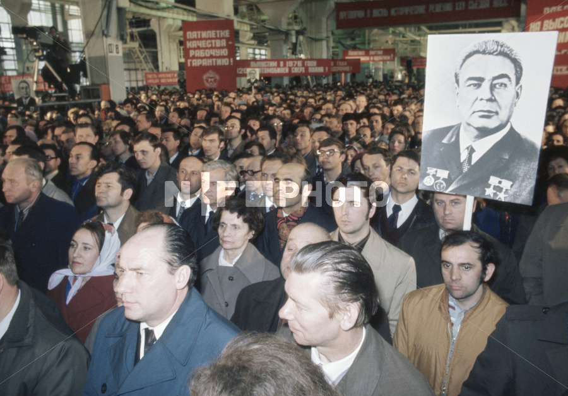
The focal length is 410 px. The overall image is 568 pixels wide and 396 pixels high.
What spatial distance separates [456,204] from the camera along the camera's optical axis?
118 inches

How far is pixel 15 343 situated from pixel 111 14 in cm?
1016

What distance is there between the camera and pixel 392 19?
21.2m

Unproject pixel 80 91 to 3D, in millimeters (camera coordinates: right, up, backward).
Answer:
(-5207, 2736, -10472)

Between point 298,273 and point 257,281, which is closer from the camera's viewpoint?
point 298,273

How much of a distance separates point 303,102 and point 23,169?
11.4 metres

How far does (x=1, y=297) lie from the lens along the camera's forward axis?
1.90 m

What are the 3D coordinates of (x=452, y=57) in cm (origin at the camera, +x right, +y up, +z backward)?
(100, 83, -245)

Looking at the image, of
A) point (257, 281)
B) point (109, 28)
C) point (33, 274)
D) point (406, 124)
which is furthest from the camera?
point (109, 28)

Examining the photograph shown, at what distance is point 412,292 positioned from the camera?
7.87 feet

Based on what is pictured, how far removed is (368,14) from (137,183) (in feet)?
68.9

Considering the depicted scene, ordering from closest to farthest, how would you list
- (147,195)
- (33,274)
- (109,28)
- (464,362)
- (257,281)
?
1. (464,362)
2. (257,281)
3. (33,274)
4. (147,195)
5. (109,28)

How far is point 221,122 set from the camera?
30.9ft

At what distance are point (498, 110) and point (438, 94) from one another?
35 cm

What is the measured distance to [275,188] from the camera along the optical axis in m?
3.71

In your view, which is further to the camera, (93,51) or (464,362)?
(93,51)

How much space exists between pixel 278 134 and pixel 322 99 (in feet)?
23.7

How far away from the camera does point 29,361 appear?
1806 mm

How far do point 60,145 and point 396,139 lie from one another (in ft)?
16.4

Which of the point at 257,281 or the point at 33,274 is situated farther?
the point at 33,274

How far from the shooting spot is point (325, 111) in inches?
401

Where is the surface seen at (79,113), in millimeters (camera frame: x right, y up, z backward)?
(-4164, 1712, -8321)

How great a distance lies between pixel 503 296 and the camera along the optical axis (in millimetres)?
2657
